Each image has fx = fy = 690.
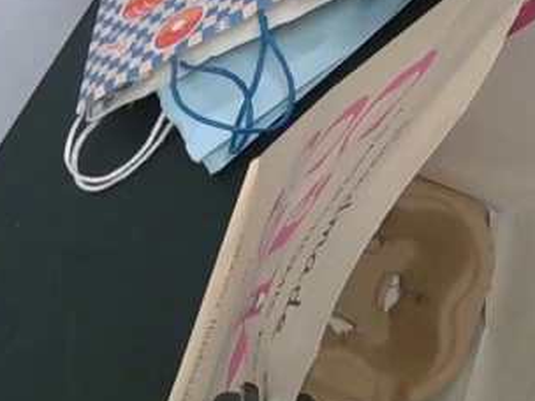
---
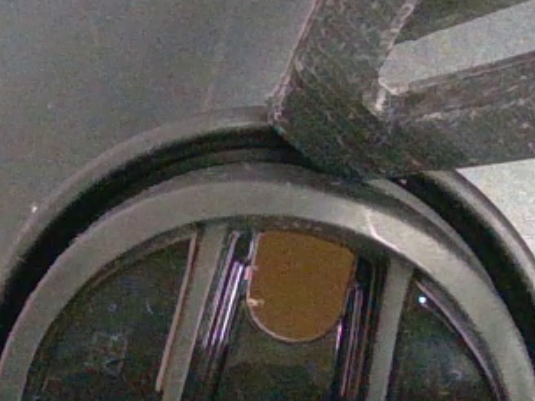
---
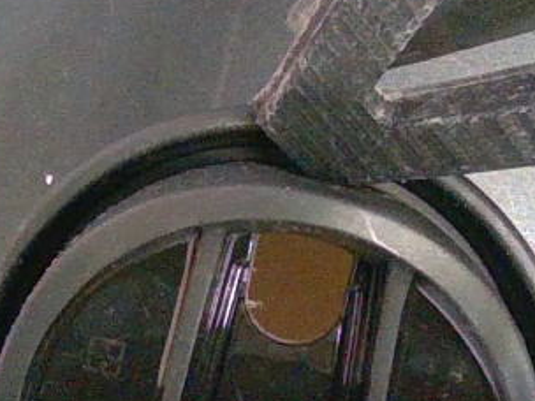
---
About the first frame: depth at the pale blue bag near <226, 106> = 48 cm
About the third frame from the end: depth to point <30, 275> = 54 cm
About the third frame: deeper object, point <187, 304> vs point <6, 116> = Point <6, 116>
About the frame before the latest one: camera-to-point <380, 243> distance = 8 cm
